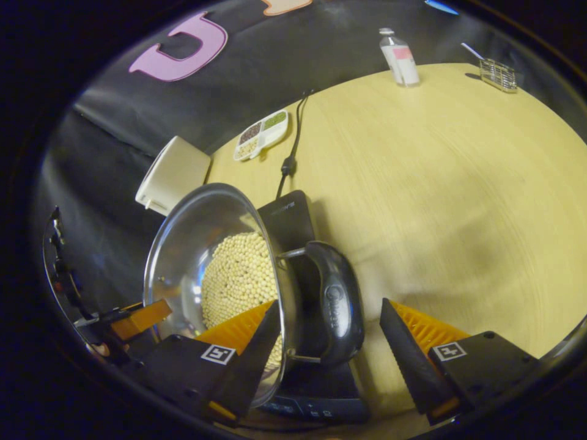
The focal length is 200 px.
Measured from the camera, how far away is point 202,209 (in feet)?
0.839

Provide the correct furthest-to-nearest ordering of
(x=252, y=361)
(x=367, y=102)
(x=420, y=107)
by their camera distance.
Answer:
(x=367, y=102) > (x=420, y=107) > (x=252, y=361)

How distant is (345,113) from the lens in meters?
0.350

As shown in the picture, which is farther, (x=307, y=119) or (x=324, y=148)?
(x=307, y=119)

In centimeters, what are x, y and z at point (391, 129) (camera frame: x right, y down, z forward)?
(15.7, -17.8, 26.9)

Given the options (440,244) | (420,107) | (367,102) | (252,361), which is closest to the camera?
(252,361)

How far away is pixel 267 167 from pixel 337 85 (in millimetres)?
367

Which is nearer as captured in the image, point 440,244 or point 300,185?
point 440,244

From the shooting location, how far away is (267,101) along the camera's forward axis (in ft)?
1.631

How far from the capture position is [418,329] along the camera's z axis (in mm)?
82

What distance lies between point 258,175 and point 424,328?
1.270 feet

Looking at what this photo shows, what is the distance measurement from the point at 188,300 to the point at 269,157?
1.135 ft

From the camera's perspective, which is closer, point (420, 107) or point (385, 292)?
point (385, 292)

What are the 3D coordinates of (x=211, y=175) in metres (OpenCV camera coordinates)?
(-0.249, -0.149, 0.537)

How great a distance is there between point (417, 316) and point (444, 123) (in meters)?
0.329

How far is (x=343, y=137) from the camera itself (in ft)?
1.045

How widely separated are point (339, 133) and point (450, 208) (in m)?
0.251

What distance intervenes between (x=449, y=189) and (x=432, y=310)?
0.162 m

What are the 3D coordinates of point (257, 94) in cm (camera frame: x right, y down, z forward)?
(-12.7, -41.9, 46.8)

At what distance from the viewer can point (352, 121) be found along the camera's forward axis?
1.077 ft

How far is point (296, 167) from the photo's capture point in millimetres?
346

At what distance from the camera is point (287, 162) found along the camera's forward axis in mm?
339

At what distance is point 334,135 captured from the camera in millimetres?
335
